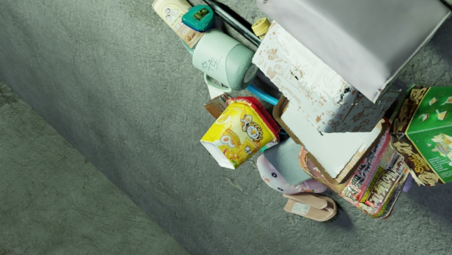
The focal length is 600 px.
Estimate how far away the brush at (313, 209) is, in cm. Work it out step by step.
Opposite edges: (285, 203), (337, 211)
Physical size parallel to the image plane: about 12.1 cm
Size in pixels = sqrt((337 - 285)^2 + (211 - 203)^2) = 53 px
Depth = focal length * physical size / size in pixels = 600 * 12.1 / 53 = 137.0 cm
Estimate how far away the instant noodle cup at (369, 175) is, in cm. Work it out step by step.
Opposite edges: (299, 159), (390, 124)
Physical size parallel to the image plane: about 15.9 cm
Size in pixels = sqrt((390 - 299)^2 + (159 - 124)^2) = 97 px
Depth = focal length * physical size / size in pixels = 600 * 15.9 / 97 = 98.4 cm
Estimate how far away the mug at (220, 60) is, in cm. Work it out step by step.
Opposite edges: (195, 45), (252, 79)
Physical size parallel to the image plane: about 12.6 cm
Size in pixels = sqrt((252 - 195)^2 + (79 - 45)^2) = 66 px
Depth = focal length * physical size / size in pixels = 600 * 12.6 / 66 = 114.5 cm
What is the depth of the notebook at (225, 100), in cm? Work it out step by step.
Opposite edges: (211, 87), (283, 137)
Physical size parallel to the image plane: about 19.7 cm
Size in pixels = sqrt((283 - 211)^2 + (137 - 87)^2) = 88 px
Depth = focal length * physical size / size in pixels = 600 * 19.7 / 88 = 134.3 cm
